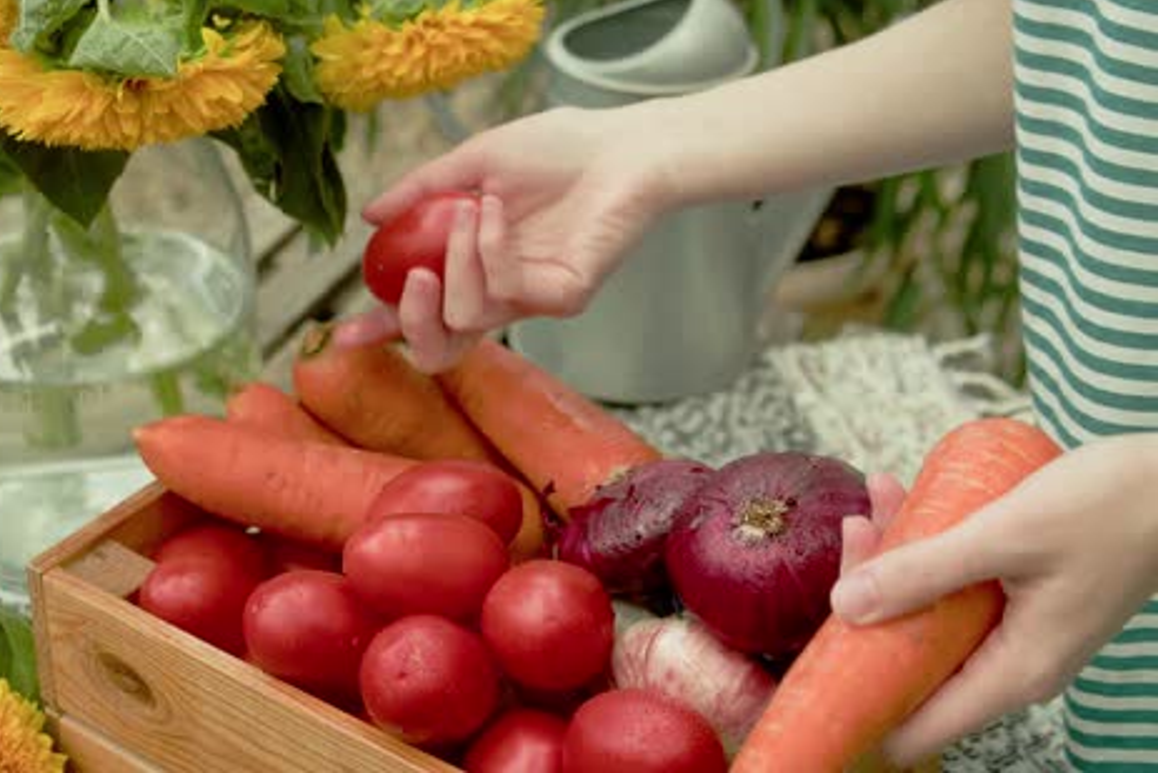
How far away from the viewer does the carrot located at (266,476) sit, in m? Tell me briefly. Estimated at 1.30 metres.
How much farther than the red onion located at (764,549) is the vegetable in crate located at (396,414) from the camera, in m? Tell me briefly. Close to 0.22 metres.
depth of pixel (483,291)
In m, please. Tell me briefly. Close to 1.31 metres.
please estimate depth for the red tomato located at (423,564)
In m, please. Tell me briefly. 1.18 metres, roughly.
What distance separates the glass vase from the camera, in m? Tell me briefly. About 1.41 metres from the camera.
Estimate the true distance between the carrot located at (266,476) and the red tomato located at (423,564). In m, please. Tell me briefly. The distance is about 0.14 metres.
